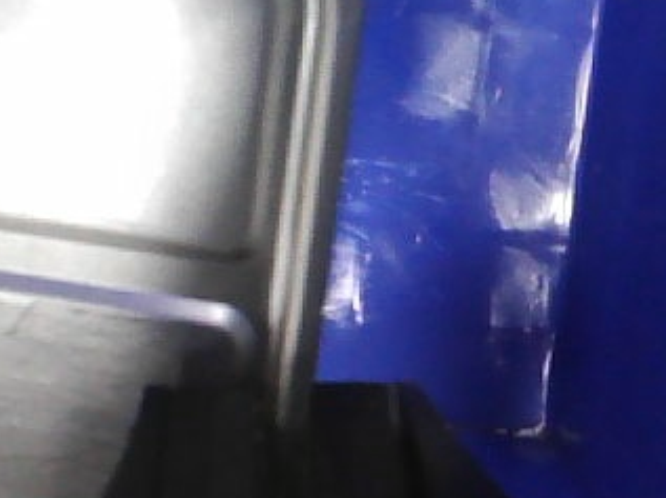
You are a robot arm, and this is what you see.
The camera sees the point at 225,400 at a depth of 0.108 m.
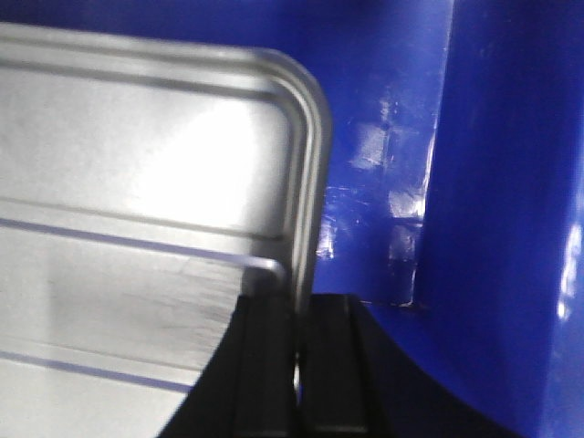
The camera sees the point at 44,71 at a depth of 0.117 m.
